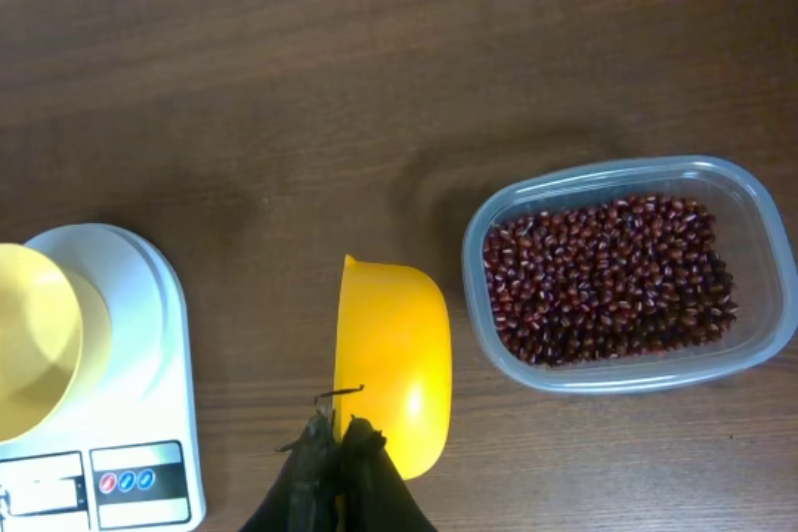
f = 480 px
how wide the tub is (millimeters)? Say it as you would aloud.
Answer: One hundred sixty-five millimetres.
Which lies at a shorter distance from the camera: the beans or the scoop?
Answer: The scoop.
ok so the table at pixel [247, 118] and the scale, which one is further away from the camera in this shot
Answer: The table.
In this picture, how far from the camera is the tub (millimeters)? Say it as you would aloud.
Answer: Two hundred forty-eight millimetres.
